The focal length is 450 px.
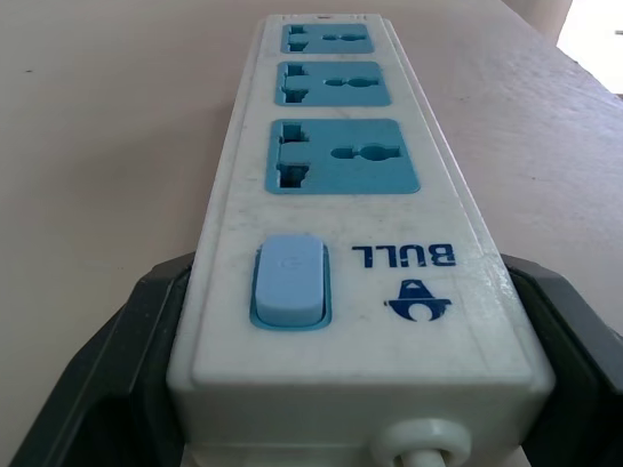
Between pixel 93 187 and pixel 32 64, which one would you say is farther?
pixel 32 64

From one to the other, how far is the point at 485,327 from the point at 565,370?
1.2 centimetres

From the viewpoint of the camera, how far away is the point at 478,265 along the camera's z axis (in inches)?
3.08

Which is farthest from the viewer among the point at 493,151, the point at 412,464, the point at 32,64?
the point at 32,64

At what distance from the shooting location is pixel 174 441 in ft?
0.222

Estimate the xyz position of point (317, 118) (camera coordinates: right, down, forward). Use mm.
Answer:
(1, -31, 120)

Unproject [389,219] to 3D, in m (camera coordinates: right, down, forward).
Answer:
(0.015, -0.003, 0.087)

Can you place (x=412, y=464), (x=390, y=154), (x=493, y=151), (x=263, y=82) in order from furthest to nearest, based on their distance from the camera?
(x=493, y=151)
(x=263, y=82)
(x=390, y=154)
(x=412, y=464)

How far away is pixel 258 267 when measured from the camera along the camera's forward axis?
7.4cm

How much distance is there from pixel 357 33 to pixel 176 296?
141mm

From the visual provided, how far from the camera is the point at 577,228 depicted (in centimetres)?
13.9

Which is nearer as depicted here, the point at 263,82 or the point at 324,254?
the point at 324,254

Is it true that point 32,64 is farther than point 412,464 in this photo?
Yes

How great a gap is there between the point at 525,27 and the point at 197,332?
297mm

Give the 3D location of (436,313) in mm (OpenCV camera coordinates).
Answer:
(19, 12, 70)

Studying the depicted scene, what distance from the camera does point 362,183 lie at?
9.6cm

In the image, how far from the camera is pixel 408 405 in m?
0.065

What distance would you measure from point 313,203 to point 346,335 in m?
0.032

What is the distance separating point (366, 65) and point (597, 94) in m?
0.134

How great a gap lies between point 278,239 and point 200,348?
0.023m

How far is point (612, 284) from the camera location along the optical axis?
12.2 centimetres

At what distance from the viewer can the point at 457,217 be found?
0.088 meters

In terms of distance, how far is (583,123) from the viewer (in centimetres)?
19.3
